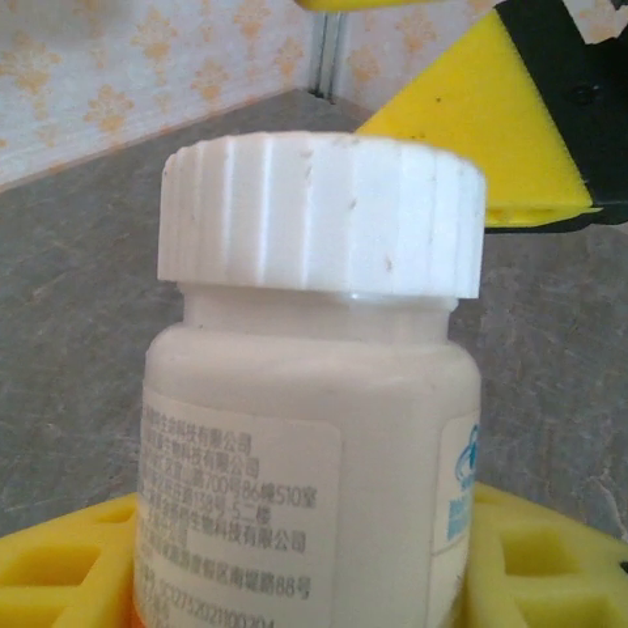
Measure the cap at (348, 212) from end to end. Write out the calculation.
Physical size ≈ 3.9 cm
Edge pixels: (160, 203), (483, 220)
Apparent size = √((483 − 160)² + (220 − 203)²) = 323 px
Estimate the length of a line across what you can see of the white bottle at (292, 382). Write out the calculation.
Physical size ≈ 4.0 cm
Edge pixels: (146, 375), (479, 392)
Apparent size = √((479 − 146)² + (392 − 375)²) = 333 px
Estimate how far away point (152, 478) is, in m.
0.061
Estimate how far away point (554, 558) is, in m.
0.064
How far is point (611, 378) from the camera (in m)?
0.381
